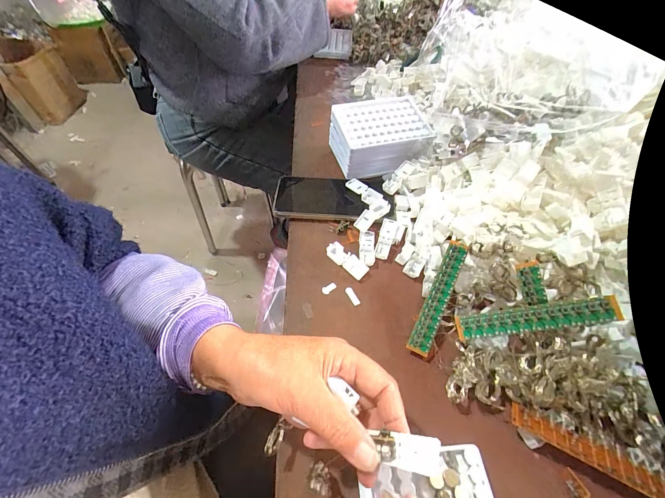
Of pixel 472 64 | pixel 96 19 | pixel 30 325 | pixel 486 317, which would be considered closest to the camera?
pixel 30 325

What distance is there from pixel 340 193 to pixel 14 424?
1.293 feet

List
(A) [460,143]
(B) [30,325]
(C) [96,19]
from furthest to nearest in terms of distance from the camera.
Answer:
(C) [96,19], (A) [460,143], (B) [30,325]

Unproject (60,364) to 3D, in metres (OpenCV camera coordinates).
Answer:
(-0.158, 0.067, 0.177)

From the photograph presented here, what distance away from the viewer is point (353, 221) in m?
0.412

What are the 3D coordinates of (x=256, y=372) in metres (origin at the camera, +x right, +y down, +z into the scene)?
(-0.053, 0.086, 0.213)

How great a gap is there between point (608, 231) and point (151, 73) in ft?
3.001

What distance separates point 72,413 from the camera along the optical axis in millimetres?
179

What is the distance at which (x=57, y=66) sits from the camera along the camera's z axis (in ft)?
6.580

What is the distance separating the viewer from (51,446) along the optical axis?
168 mm

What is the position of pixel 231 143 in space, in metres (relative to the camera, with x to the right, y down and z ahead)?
(-0.252, -0.265, 0.765)

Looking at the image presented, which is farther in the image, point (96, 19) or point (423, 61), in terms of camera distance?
point (96, 19)

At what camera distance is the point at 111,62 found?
83.01 inches

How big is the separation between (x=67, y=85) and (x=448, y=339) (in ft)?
9.184

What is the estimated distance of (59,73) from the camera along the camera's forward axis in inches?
77.37

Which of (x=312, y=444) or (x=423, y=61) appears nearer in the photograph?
(x=312, y=444)

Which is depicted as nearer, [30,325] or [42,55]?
[30,325]

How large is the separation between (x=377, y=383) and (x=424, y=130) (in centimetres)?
36.5

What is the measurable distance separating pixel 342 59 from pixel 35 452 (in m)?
0.825

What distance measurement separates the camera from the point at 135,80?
78.8 cm

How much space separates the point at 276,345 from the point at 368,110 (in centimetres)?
37.9

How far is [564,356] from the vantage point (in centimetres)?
26.7

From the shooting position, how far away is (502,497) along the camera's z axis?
255mm
